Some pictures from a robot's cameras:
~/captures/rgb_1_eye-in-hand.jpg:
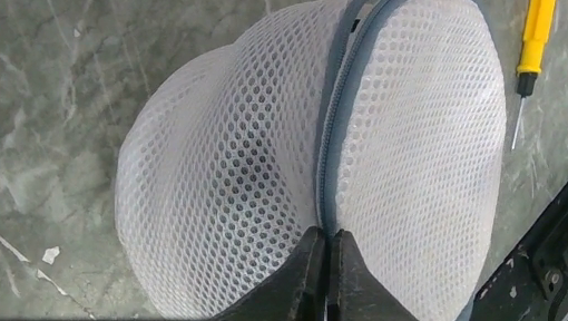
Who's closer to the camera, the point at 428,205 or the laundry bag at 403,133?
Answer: The laundry bag at 403,133.
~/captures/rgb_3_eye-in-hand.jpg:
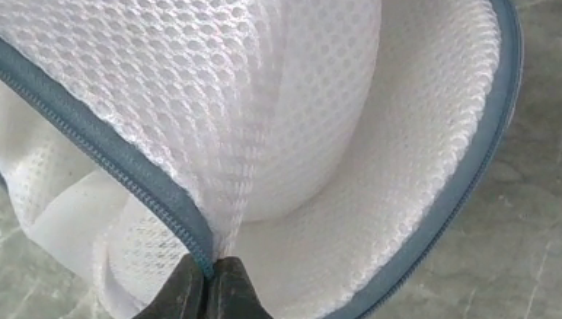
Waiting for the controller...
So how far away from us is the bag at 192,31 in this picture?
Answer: About 13.3 cm.
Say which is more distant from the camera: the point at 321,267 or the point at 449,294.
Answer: The point at 449,294.
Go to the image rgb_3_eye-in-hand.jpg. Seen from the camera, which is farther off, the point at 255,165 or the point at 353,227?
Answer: The point at 353,227.
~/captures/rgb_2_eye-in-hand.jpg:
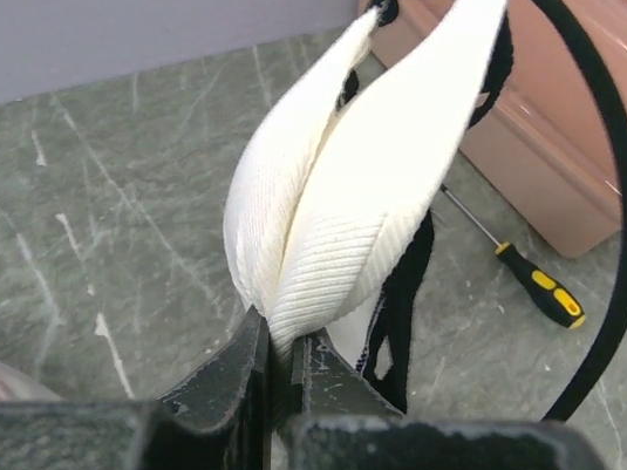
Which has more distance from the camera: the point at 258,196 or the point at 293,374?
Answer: The point at 258,196.
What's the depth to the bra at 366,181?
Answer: About 10.9 cm.
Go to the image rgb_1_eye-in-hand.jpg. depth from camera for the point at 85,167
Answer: About 24.7 cm.
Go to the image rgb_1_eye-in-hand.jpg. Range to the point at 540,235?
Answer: About 42.3 cm.
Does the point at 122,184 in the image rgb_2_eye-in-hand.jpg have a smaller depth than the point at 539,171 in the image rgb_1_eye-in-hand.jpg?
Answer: Nope.
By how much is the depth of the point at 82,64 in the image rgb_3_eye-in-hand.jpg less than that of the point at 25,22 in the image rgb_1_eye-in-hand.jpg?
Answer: 10.4 cm.
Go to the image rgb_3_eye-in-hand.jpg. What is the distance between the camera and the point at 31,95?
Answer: About 12.1 cm.
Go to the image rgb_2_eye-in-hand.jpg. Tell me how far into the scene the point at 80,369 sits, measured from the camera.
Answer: About 40.0 cm.
